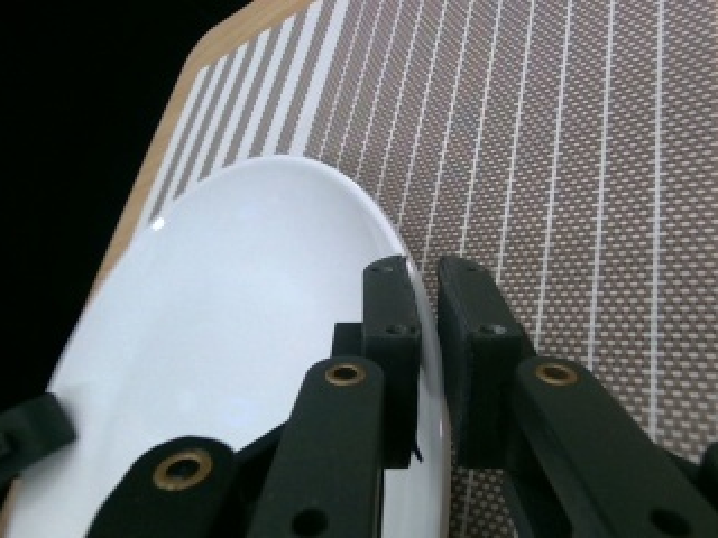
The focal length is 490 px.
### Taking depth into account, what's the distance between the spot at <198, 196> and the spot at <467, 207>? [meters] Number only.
0.113

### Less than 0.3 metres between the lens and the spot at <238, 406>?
Yes

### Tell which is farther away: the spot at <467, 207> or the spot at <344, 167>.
spot at <344, 167>

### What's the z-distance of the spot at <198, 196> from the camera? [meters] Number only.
0.200

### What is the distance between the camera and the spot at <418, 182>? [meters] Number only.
0.163

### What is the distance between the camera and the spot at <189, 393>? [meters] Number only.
0.196

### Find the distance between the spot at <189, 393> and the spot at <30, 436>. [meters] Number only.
0.065

